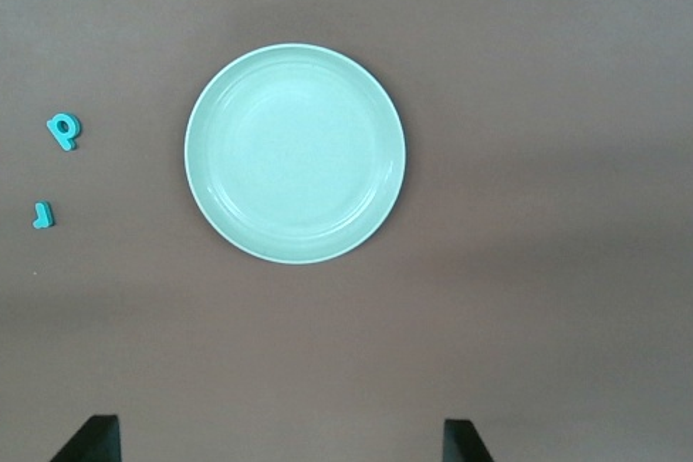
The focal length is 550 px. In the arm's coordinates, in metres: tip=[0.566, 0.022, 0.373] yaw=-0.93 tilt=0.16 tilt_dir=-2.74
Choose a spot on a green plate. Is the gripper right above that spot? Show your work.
Green plate: at (296, 154)
Spot straight below the gripper: (322, 190)
Offset right in the picture ≈ -0.024 m
Offset up in the picture ≈ 0.034 m
Picture right, in the arm's axes = (cos(yaw), sin(yaw)) = (cos(-0.93), sin(-0.93)) = (0.598, -0.802)
Picture up, in the arm's axes = (-sin(yaw), cos(yaw)) = (0.802, 0.598)
Move = offset right × picture right + offset up × picture up = -0.024 × (0.598, -0.802) + 0.034 × (0.802, 0.598) = (0.013, 0.040) m
Goal = tip + move = (0.566, 0.022) + (0.013, 0.040) = (0.579, 0.062) m
Distance to move = √(0.013² + 0.040²) = 0.042 m
Lined up (within 0.02 m)? 0.042 ≥ 0.02, so no
